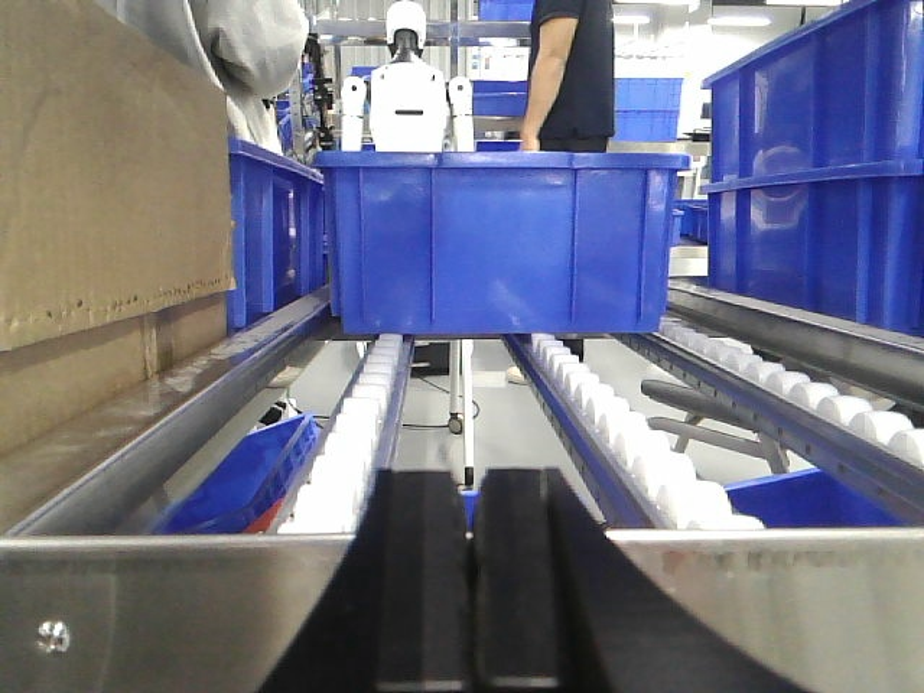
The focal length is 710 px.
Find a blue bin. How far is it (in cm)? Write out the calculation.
Position in the image: (500, 240)
Opposite edges: (329, 242), (670, 245)
Apparent size = √((670 − 329)² + (245 − 242)²) = 341 px
Actual size ≈ 33.1 cm
Depth = focal length × actual size / apparent size = 710 × 33.1 / 341 = 68.9 cm
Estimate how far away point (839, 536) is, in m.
0.20
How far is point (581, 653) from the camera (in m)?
0.08
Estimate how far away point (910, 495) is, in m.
0.34
